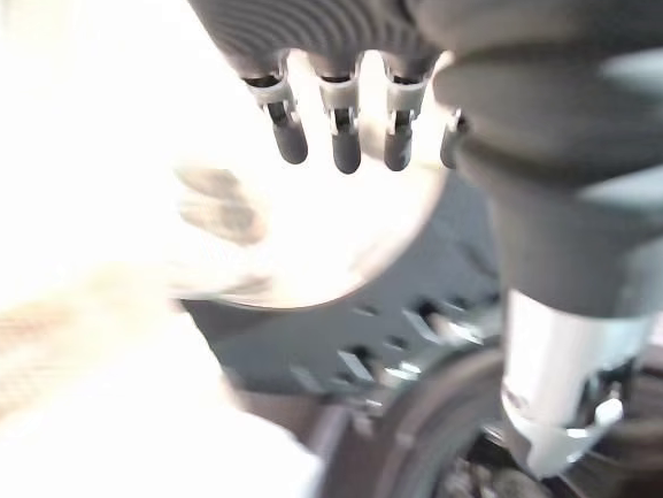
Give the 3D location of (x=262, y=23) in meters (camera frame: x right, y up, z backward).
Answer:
(-0.013, 0.042, -0.070)

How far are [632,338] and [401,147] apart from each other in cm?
13.2

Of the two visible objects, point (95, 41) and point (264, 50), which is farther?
point (95, 41)

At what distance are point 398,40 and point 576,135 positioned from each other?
0.126 ft

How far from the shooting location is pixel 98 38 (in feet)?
0.578

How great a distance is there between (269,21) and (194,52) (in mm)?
130

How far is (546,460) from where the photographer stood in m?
0.080

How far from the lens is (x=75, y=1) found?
170mm

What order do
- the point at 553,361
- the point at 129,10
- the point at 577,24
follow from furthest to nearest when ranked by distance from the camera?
the point at 129,10 → the point at 553,361 → the point at 577,24

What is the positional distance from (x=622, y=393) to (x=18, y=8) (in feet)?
0.852

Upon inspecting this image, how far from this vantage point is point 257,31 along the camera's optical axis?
73 millimetres

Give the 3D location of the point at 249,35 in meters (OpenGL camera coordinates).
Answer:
(-0.016, 0.042, -0.074)

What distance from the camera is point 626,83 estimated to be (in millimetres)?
38

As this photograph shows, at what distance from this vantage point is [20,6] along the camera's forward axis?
0.170 meters

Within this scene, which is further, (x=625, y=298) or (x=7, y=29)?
(x=7, y=29)

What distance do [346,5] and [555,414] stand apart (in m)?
0.086

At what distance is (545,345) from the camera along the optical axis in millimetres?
62

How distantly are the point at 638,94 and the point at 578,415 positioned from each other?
61mm

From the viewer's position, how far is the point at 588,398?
6.5cm

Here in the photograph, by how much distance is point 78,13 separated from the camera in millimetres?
172

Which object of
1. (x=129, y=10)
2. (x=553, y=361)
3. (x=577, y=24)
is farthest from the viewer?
(x=129, y=10)

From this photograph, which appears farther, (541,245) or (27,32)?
(27,32)

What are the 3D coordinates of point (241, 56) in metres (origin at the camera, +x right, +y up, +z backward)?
(-0.020, 0.042, -0.083)
